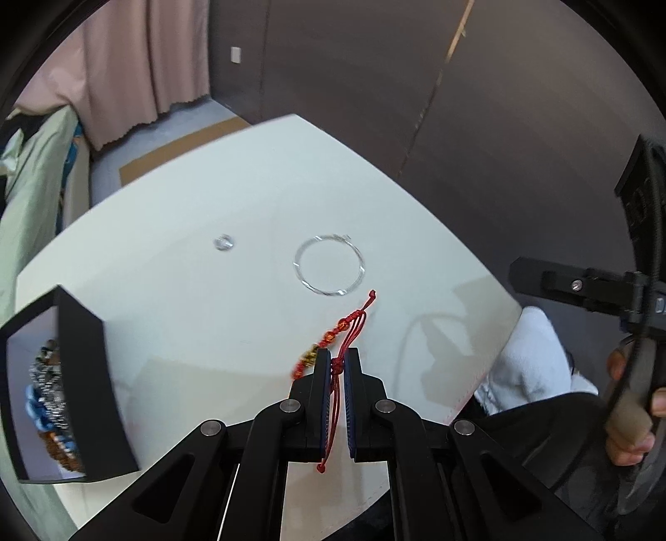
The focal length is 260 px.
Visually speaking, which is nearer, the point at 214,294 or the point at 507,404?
the point at 214,294

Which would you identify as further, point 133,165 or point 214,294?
point 133,165

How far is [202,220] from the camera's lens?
19.0 centimetres

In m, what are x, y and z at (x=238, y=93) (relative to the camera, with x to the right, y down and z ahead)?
(-0.478, -0.971, 0.932)

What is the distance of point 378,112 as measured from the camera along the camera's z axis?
54.4cm

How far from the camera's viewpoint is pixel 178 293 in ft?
0.52

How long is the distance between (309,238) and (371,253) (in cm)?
5.0

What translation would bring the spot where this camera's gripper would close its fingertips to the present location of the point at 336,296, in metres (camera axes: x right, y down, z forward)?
(0.002, -0.029, 0.046)

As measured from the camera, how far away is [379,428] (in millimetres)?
72

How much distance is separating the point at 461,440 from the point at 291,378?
0.11m

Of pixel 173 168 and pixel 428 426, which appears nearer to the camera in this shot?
pixel 428 426

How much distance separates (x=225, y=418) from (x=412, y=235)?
19.8 cm

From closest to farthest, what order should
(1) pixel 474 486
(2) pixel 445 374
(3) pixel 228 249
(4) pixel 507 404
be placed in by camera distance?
1. (1) pixel 474 486
2. (2) pixel 445 374
3. (3) pixel 228 249
4. (4) pixel 507 404

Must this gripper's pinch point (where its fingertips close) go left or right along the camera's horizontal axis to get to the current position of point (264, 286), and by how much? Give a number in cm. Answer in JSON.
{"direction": "left", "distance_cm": 4.8}

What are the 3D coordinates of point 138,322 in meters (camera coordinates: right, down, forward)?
(-0.140, 0.024, 0.142)

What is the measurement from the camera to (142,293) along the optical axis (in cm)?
15.2

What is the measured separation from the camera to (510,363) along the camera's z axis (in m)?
0.39

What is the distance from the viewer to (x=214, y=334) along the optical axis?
15.0 centimetres

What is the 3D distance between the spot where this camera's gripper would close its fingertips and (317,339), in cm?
3.2

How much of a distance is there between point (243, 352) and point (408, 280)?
0.423 feet

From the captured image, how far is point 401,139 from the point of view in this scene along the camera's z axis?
0.55 m

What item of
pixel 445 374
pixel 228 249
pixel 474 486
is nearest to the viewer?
pixel 474 486

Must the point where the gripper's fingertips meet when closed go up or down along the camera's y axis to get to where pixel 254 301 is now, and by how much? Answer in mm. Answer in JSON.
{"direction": "up", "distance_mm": 26}

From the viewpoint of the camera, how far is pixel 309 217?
20.6 centimetres

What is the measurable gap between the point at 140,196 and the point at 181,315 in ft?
0.50

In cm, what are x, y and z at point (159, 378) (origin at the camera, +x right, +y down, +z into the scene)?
(-11.2, 5.7, 12.9)

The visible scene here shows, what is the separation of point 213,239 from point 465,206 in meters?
0.55
